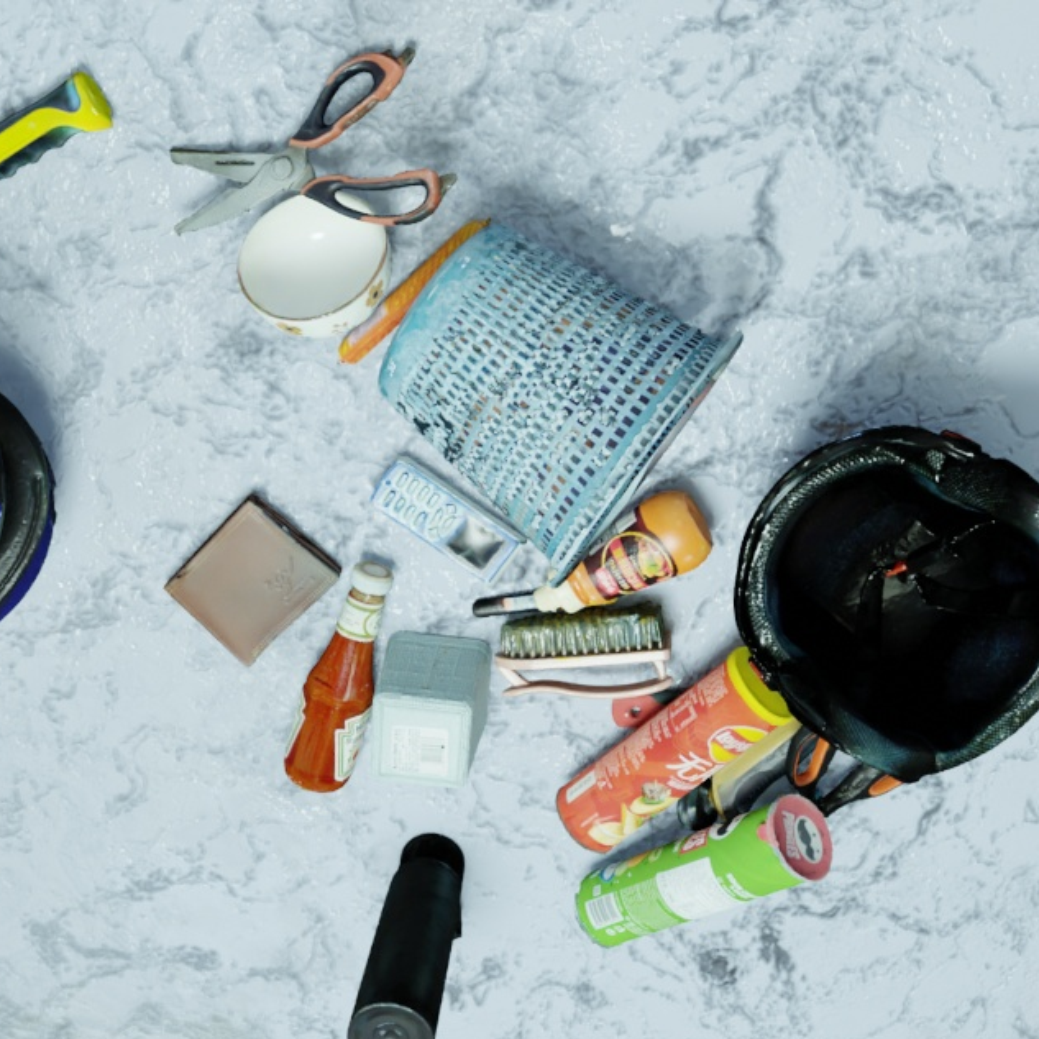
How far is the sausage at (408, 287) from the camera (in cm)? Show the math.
Edge pixels: (341, 362), (486, 219)
Physical size across the line of sight ~ 15.4 cm
Size in pixels = sqrt((486 - 341)**2 + (362 - 219)**2) = 204 px
Focal length ~ 1510 px
Distance = focal length * physical size / size in pixels = 1510 * 15.4 / 204 = 114.0 cm
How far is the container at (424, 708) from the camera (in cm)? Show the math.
Edge pixels: (432, 634), (432, 784)
Physical size across the line of sight ~ 12.3 cm
Size in pixels = 784 - 634 = 150 px
Distance = focal length * physical size / size in pixels = 1510 * 12.3 / 150 = 123.8 cm
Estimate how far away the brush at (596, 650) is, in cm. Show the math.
Edge pixels: (494, 665), (670, 644)
Physical size across the line of sight ~ 14.4 cm
Size in pixels = sqrt((670 - 494)**2 + (665 - 644)**2) = 177 px
Distance = focal length * physical size / size in pixels = 1510 * 14.4 / 177 = 122.8 cm
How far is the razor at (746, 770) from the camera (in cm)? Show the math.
Edge pixels: (686, 827), (809, 730)
Physical size across the line of sight ~ 13.1 cm
Size in pixels = sqrt((809 - 686)**2 + (827 - 730)**2) = 157 px
Distance = focal length * physical size / size in pixels = 1510 * 13.1 / 157 = 126.0 cm
